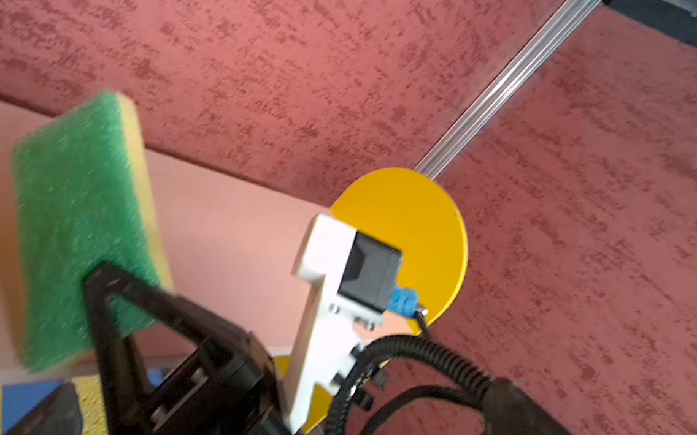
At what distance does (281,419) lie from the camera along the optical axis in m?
0.163

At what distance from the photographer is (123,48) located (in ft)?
1.293

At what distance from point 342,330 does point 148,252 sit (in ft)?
0.320

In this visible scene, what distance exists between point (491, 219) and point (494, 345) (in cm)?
21.7

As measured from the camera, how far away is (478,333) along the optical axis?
2.778 ft

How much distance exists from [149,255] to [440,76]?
66.1cm

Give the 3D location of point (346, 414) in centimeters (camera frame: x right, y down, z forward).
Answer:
(-0.3, 8.1, 19.8)

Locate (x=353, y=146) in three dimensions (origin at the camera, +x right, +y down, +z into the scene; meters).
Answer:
(0.004, -0.120, 0.739)

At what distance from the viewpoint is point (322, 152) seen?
2.316 feet

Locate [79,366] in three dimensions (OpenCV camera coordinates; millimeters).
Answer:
(-135, 70, 198)

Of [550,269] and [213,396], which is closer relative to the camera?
[213,396]

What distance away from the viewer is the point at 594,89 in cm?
80.1

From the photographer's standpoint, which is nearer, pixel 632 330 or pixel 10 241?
pixel 10 241

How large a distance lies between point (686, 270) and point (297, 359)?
725mm

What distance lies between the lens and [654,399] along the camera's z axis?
0.710m

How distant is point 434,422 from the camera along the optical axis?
0.867 metres

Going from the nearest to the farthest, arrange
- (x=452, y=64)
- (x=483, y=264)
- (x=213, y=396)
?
(x=213, y=396)
(x=452, y=64)
(x=483, y=264)

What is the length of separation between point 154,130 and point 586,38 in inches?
30.90

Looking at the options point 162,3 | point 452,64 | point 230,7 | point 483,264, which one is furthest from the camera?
point 483,264

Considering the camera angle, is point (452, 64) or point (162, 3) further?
point (452, 64)

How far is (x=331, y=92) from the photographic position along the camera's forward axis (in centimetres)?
61.4

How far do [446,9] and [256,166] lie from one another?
0.367m

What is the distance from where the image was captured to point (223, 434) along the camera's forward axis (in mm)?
158
